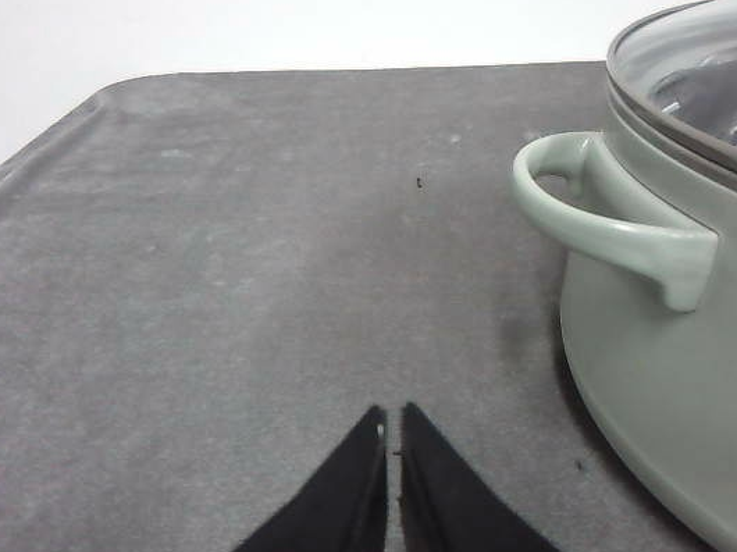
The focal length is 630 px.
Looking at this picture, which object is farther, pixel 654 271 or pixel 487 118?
pixel 487 118

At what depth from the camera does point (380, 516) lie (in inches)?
4.03

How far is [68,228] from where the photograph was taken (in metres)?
0.449

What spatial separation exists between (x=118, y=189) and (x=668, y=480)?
0.429m

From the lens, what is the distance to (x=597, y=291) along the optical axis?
223 mm

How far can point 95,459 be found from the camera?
0.277 metres

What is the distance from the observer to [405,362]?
312 millimetres

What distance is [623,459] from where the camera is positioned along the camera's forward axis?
0.237 metres

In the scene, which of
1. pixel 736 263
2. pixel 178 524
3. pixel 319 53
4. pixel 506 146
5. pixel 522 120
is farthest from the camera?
pixel 319 53

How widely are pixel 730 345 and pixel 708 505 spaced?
0.062m

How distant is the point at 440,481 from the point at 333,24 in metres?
0.679

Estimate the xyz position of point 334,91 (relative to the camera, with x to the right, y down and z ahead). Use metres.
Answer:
(-0.036, -0.195, 0.666)

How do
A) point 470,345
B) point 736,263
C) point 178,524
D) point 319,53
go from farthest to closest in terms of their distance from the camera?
point 319,53, point 470,345, point 178,524, point 736,263

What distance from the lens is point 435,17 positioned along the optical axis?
684mm

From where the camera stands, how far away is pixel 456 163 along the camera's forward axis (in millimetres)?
500

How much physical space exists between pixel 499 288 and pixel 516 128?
9.66 inches

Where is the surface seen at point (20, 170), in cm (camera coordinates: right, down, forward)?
(-28.3, -8.6, 53.2)

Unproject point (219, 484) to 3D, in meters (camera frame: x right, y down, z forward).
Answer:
(-0.060, 0.085, 0.262)

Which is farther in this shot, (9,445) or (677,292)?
(9,445)

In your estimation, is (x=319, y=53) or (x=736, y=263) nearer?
(x=736, y=263)

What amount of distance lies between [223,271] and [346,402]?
0.139 metres

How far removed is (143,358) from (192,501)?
98mm

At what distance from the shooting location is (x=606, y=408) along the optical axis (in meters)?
0.233
